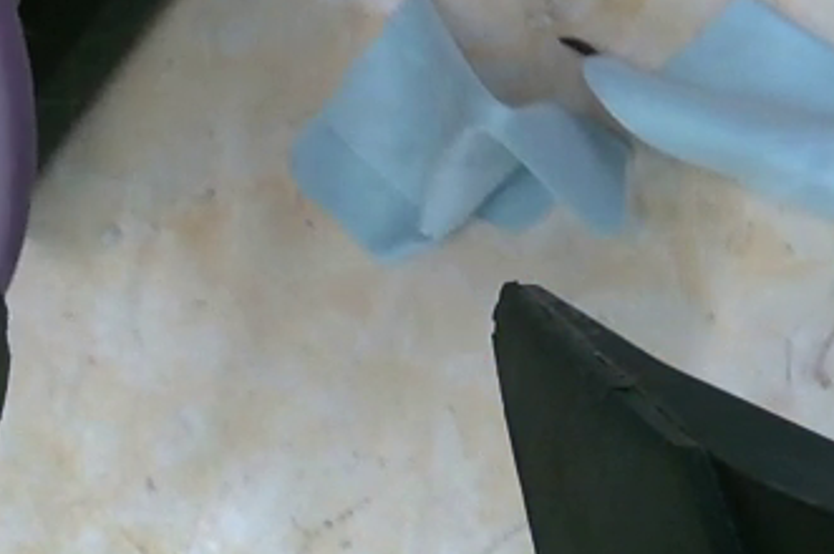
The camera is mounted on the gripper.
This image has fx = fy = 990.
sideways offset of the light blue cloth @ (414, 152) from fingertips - Right 1.8 inches.
